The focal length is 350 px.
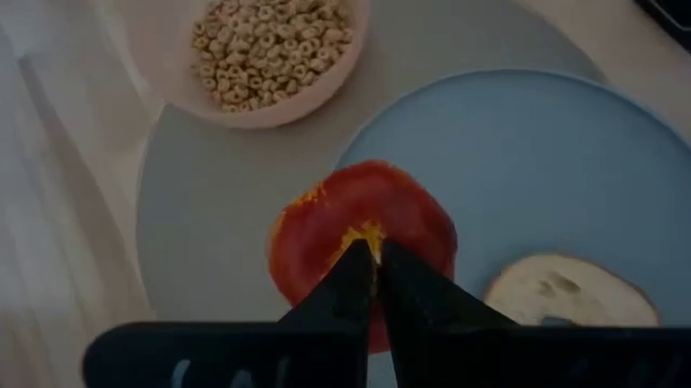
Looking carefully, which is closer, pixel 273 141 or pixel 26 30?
pixel 273 141

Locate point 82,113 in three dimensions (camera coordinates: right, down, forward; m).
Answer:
(-0.244, -0.077, 0.318)

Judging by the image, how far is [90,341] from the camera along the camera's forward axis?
0.273m

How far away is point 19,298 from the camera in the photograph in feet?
0.941

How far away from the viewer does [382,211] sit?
0.121m

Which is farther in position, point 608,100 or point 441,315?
point 608,100

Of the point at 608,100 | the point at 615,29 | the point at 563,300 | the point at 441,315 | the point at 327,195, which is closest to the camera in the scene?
the point at 441,315

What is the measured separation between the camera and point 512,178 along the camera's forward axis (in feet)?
0.811

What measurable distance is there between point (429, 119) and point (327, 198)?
0.165 metres

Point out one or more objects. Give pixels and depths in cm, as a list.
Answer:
- small red apple (323, 233): 12.3 cm

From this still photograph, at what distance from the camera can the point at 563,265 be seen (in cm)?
22.1

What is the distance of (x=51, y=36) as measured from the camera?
0.342 meters

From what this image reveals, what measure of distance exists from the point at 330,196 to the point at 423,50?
0.209 metres

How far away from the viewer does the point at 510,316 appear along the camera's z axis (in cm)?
21.7

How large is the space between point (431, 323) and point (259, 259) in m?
0.223

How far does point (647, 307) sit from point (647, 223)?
0.179ft

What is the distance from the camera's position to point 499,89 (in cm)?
25.6

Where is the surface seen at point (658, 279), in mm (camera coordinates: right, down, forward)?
(198, 53, 221)
